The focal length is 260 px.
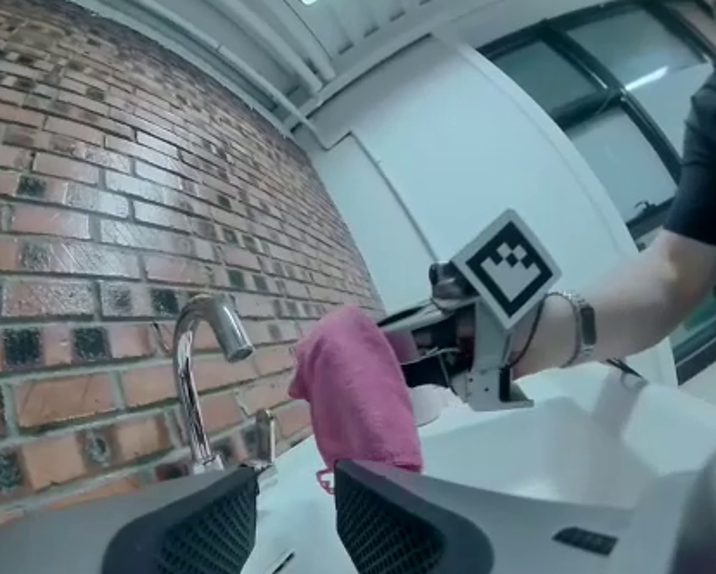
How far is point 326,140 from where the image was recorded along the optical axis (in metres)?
1.865

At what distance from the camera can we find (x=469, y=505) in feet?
0.205

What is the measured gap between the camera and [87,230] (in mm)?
248

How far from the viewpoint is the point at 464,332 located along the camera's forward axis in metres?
0.205

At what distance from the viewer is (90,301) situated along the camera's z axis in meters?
0.218

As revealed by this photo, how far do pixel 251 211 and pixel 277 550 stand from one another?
76.1 cm

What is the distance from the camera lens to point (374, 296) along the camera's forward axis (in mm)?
1469

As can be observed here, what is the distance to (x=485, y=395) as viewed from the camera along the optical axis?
0.684 ft

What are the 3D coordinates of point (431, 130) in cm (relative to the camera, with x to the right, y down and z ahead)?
(49.2, -99.4, 162.5)

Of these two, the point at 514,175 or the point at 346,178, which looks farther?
the point at 346,178

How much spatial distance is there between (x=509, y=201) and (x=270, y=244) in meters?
1.362

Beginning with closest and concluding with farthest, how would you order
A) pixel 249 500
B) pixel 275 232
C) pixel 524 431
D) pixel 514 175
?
pixel 249 500 → pixel 524 431 → pixel 275 232 → pixel 514 175

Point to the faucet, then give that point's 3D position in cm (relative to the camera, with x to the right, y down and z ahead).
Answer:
(189, 376), at (-17.7, 9.1, 22.6)

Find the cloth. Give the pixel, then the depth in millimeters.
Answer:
(355,393), 175 millimeters

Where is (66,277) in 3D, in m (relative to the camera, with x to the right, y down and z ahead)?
(-0.347, -0.033, 0.198)

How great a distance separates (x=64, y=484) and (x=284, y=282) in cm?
61.2

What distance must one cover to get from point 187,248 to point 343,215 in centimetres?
140.3

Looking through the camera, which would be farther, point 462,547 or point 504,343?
point 504,343

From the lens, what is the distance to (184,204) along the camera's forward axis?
18.30 inches
